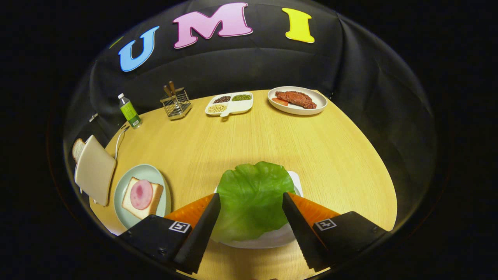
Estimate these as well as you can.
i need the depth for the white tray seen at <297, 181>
roughly 18.7 centimetres
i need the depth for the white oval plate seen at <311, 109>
roughly 31.7 centimetres
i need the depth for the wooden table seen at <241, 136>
roughly 30.7 centimetres
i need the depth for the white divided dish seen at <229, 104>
roughly 41.0 centimetres
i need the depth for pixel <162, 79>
roughly 45.0 centimetres
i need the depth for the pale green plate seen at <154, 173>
roughly 21.5 centimetres
